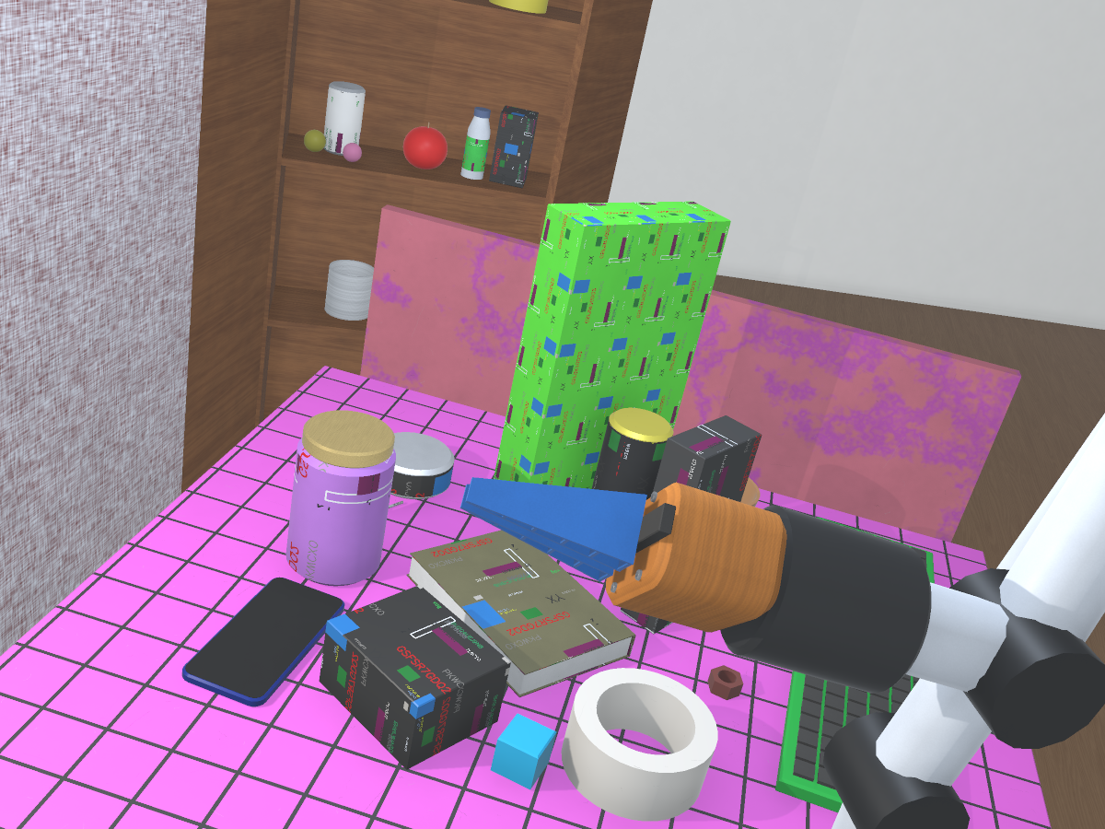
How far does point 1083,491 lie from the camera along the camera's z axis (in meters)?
0.537

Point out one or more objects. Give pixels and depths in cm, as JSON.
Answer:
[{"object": "nut", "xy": [725, 683], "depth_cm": 93.9}]

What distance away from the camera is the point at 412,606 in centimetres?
87.1

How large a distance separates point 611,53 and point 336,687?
1.284 meters

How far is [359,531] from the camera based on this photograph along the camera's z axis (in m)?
0.948

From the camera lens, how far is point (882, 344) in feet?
4.478

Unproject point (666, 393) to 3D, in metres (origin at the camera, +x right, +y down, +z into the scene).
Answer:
(0.121, -0.022, 1.180)

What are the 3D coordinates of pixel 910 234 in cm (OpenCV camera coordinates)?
(129.3, -65.1, 399.9)

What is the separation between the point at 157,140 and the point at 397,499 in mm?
474

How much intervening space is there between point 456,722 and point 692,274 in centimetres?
51.8

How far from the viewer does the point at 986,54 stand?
372.4 cm

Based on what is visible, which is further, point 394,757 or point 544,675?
point 544,675

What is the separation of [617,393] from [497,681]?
0.387 metres

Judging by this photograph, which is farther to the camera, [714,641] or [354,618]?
[714,641]

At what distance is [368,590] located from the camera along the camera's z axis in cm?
97.8

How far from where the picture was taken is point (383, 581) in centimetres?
99.4

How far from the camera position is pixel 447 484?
3.743ft
